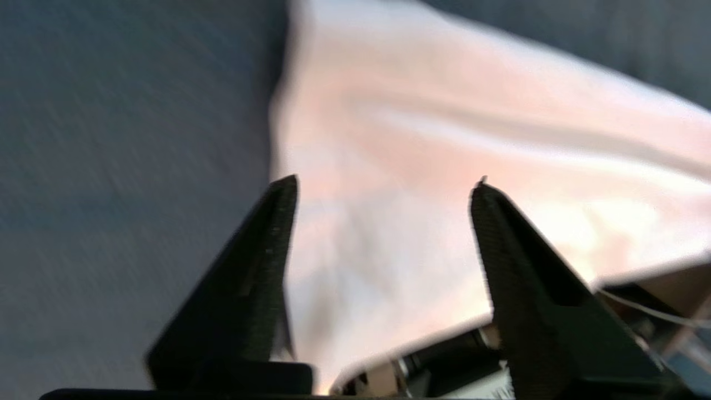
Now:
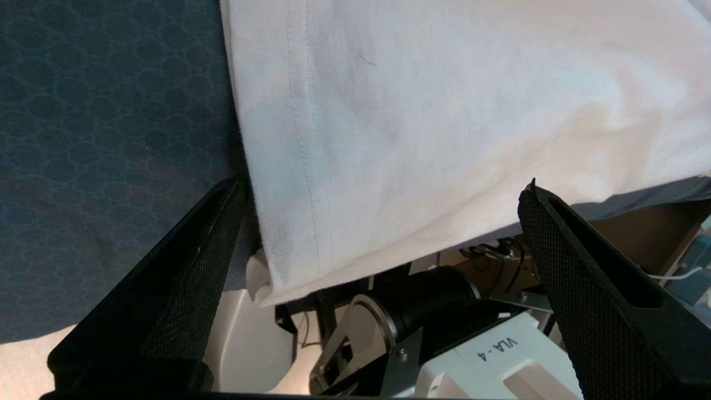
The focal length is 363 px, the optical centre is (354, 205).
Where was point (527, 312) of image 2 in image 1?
hidden
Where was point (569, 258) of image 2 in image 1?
on the gripper
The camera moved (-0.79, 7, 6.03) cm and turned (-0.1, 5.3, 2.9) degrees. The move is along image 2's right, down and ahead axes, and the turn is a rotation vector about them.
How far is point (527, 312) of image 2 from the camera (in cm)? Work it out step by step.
In image 1: hidden, so can't triangulate
Depth by eye ≈ 47.8 cm
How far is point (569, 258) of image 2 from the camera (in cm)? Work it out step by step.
In image 1: it moves with the camera, so can't triangulate
Depth by eye ≈ 9.2 cm
